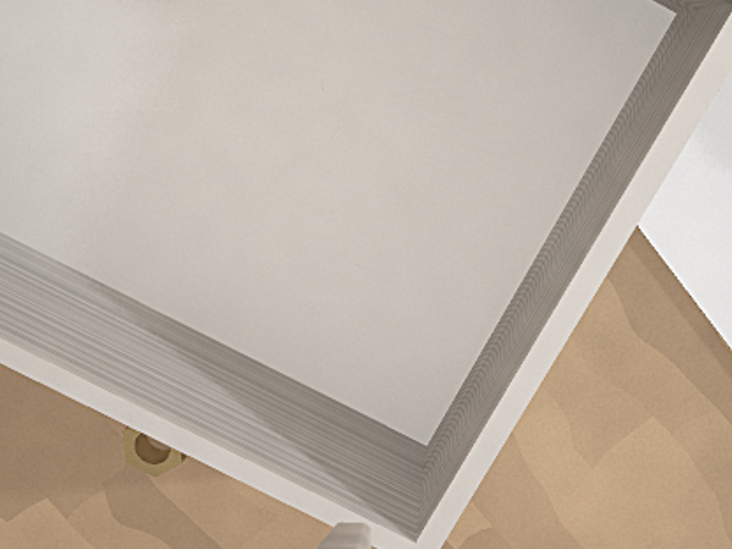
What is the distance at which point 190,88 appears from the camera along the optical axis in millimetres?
206

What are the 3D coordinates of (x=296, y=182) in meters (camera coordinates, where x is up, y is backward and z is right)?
(0.024, -0.208, -0.018)

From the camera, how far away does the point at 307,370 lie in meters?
0.222

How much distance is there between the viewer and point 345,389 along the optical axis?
0.222 m

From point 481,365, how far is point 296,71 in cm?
8.7

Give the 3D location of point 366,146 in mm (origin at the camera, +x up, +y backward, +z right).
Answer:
(32, -204, 0)

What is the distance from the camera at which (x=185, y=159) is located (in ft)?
0.691

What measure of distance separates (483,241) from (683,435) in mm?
79

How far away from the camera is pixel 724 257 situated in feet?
0.664

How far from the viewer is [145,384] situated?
0.188 metres

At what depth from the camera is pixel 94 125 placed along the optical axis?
0.693 feet

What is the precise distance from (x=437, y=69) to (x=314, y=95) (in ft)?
0.102

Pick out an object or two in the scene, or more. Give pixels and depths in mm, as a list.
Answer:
- nut [148, 454]: 235 mm
- tray [280, 185]: 209 mm

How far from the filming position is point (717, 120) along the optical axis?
19.4 centimetres
